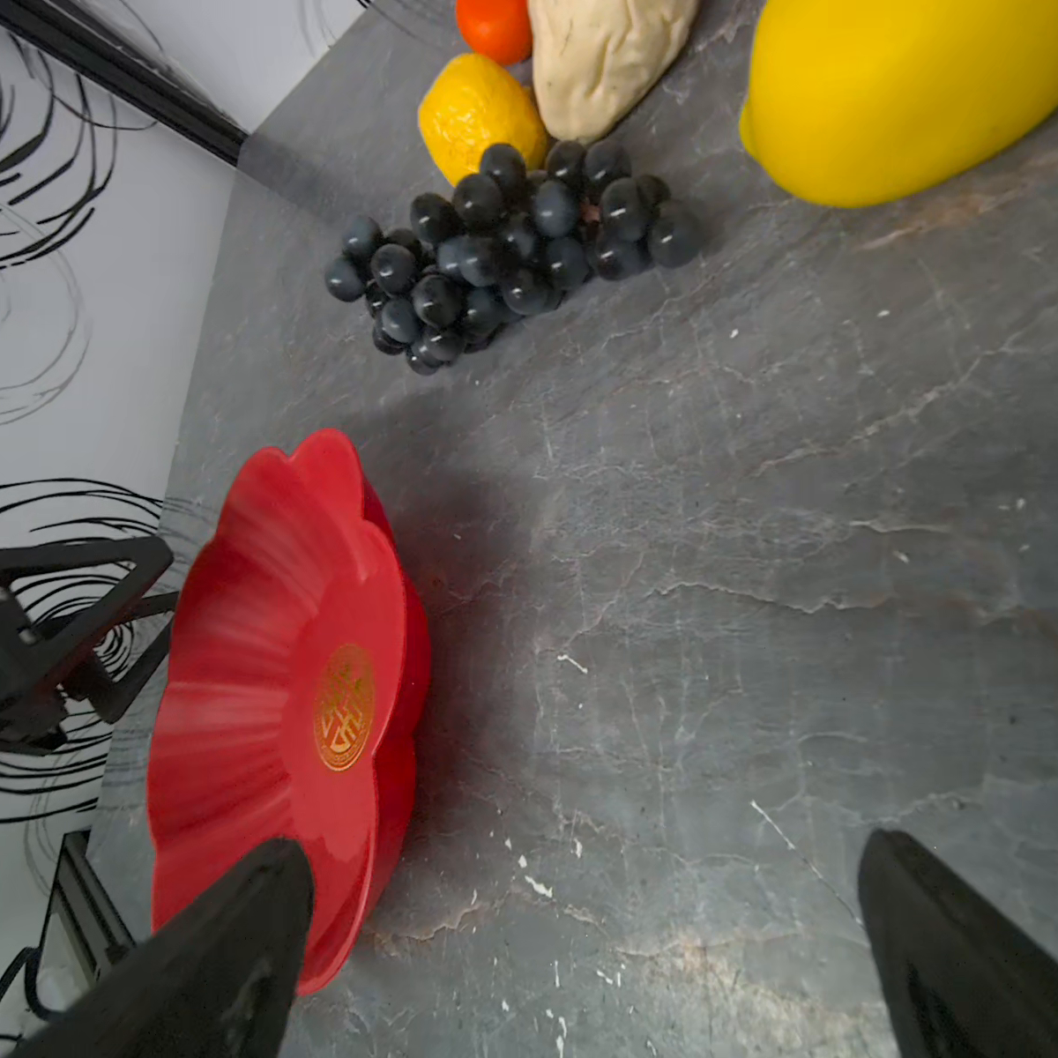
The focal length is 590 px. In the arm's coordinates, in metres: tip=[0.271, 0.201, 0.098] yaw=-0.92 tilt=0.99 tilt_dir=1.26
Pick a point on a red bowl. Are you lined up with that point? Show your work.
Red bowl: pixel (281, 747)
Spot straight below the gripper: (803, 806)
Error right in the image ≈ -0.298 m
Error up in the image ≈ 0.005 m
Image right, in the arm's axes = (cos(yaw), sin(yaw)) = (cos(-0.92), sin(-0.92)) = (0.606, -0.796)
Image up, in the arm's axes = (-sin(yaw), cos(yaw)) = (0.796, 0.606)
Move = error right · image right + error up · image up = -0.298 · (0.606, -0.796) + 0.005 · (0.796, 0.606) = (-0.177, 0.240) m
Goal = tip + move = (0.271, 0.201) + (-0.177, 0.240) = (0.094, 0.441) m
Length of the move = √((-0.177)² + 0.240²) = 0.298 m
Lined up (within 0.02 m)? 0.298 ≥ 0.02, so no
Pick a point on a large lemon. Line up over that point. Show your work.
Large lemon: pixel (893, 90)
Spot straight below the gripper: (803, 806)
Error right in the image ≈ 0.055 m
Error up in the image ≈ 0.147 m
Image right, in the arm's axes = (cos(yaw), sin(yaw)) = (cos(-0.92), sin(-0.92)) = (0.606, -0.796)
Image up, in the arm's axes = (-sin(yaw), cos(yaw)) = (0.796, 0.606)
Move = error right · image right + error up · image up = 0.055 · (0.606, -0.796) + 0.147 · (0.796, 0.606) = (0.150, 0.045) m
Goal = tip + move = (0.271, 0.201) + (0.150, 0.045) = (0.421, 0.246) m
Length of the move = √(0.150² + 0.045²) = 0.157 m
Lined up already (within 0.02 m)? 0.157 ≥ 0.02, so no
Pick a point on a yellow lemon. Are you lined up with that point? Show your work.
Yellow lemon: pixel (475, 108)
Spot straight below the gripper: (803, 806)
Error right in the image ≈ -0.095 m
Error up in the image ≈ 0.255 m
Image right, in the arm's axes = (cos(yaw), sin(yaw)) = (cos(-0.92), sin(-0.92)) = (0.606, -0.796)
Image up, in the arm's axes = (-sin(yaw), cos(yaw)) = (0.796, 0.606)
Move = error right · image right + error up · image up = -0.095 · (0.606, -0.796) + 0.255 · (0.796, 0.606) = (0.145, 0.230) m
Goal = tip + move = (0.271, 0.201) + (0.145, 0.230) = (0.416, 0.431) m
Length of the move = √(0.145² + 0.230²) = 0.272 m
Lined up (within 0.02 m)? 0.272 ≥ 0.02, so no
